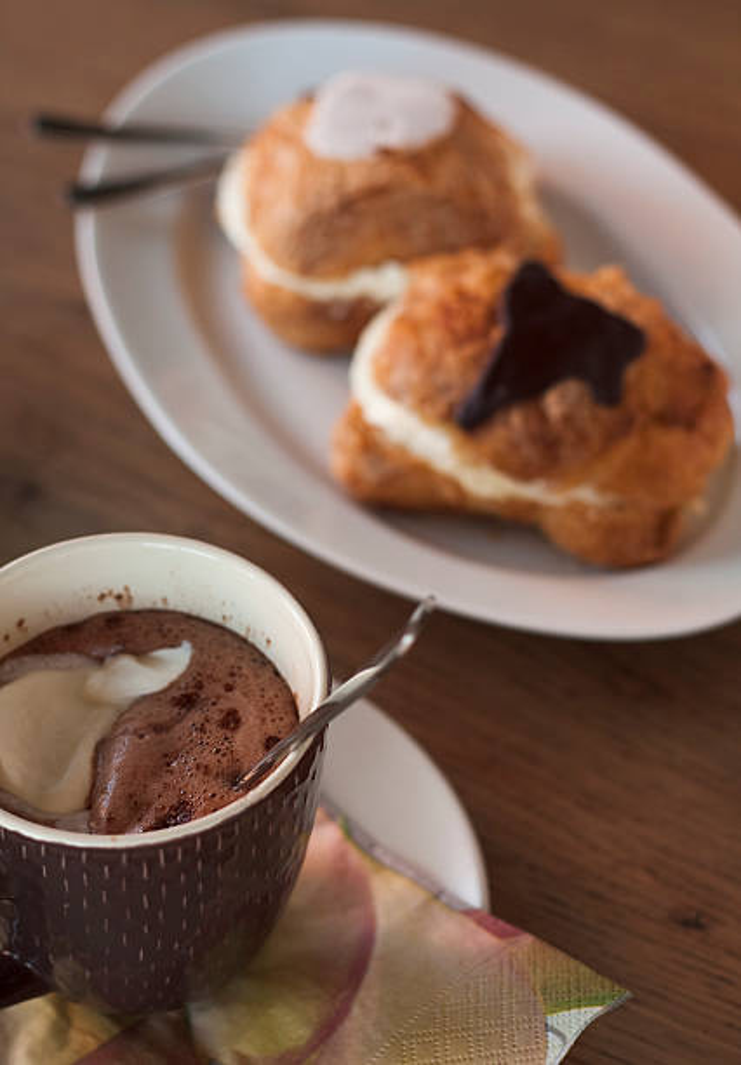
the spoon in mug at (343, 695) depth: 422 millimetres
